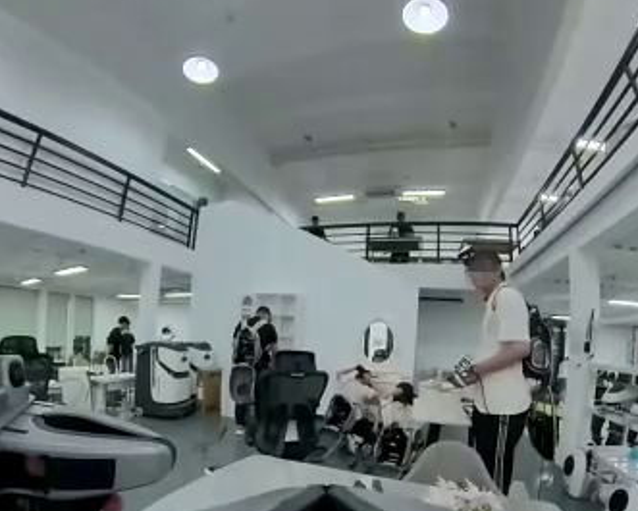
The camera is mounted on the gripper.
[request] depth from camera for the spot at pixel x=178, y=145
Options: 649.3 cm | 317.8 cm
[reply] 649.3 cm
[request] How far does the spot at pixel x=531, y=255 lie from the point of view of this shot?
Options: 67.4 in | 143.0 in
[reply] 143.0 in
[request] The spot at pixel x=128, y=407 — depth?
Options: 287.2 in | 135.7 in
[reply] 135.7 in
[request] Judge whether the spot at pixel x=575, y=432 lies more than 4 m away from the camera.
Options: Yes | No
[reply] No
